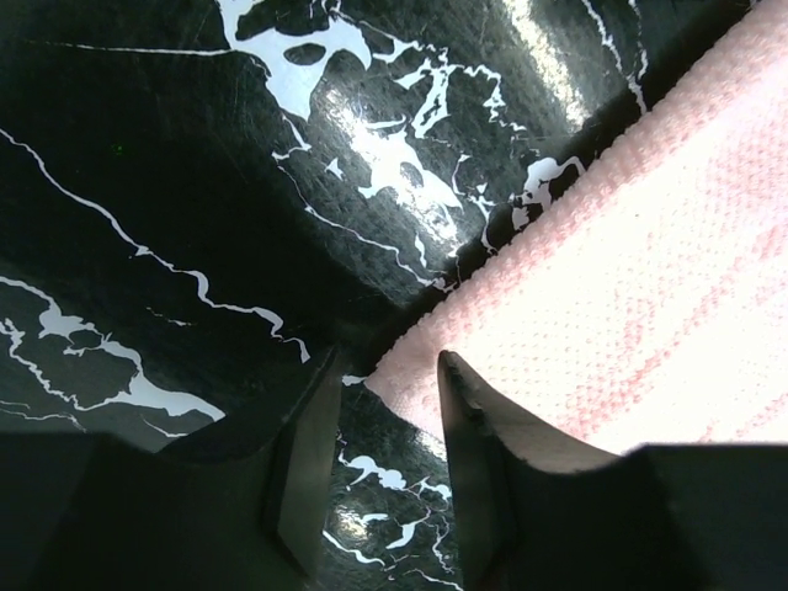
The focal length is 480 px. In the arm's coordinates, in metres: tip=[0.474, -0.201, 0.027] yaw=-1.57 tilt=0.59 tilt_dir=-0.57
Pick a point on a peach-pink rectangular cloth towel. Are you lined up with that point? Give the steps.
Peach-pink rectangular cloth towel: at (628, 319)
Going straight down, the gripper lands at: (377, 345)
Error right in the picture ≈ 0.094 m
Error up in the picture ≈ 0.002 m
Picture right, in the arm's axes = (cos(yaw), sin(yaw)) = (cos(-1.57), sin(-1.57)) = (0.001, -1.000)
Picture up, in the arm's axes = (-sin(yaw), cos(yaw)) = (1.000, 0.001)
Move = error right × picture right + error up × picture up = 0.094 × (0.001, -1.000) + 0.002 × (1.000, 0.001) = (0.002, -0.094) m
Target = tip + move = (0.474, -0.201) + (0.002, -0.094) = (0.476, -0.295) m
Distance to move = √(0.002² + (-0.094)²) = 0.094 m
Lined up (within 0.02 m)? 0.094 ≥ 0.02, so no
